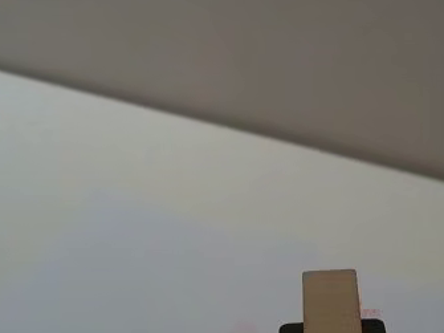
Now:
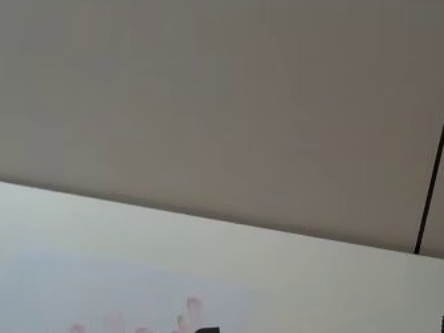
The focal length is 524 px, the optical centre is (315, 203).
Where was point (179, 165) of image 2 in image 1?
[329, 81]
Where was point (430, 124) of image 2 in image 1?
out of view
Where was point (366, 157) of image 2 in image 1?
out of view
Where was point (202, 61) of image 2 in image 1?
out of view
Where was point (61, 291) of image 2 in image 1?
[164, 282]
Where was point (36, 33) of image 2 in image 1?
out of view
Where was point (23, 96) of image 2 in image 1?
out of view
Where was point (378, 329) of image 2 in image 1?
out of view
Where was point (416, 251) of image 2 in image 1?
out of view
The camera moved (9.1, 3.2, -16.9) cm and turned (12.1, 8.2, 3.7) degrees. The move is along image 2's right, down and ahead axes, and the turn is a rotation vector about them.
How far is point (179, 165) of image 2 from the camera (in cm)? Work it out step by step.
Match in image 1: (329, 81)
Lens distortion: small
With the camera's turn undone = (329, 81) rotated by (-12.1, -8.2, -3.7) degrees = (250, 195)
Disparity in x = 250 - 179 = 71 px
Pixels from centre = 250 - 315 = -65 px
Depth = (focal length * move right - pixels from centre * move ahead) / disparity = (524 * 9.1 - (-65) * (-16.9)) / 71 = (4768.4 - 1098.5) / 71 = 3669.9 / 71 = 51.7 cm
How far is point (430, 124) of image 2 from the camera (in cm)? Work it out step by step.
Match in image 1: out of view, so can't triangulate
Estimated depth ~ 45.0 cm
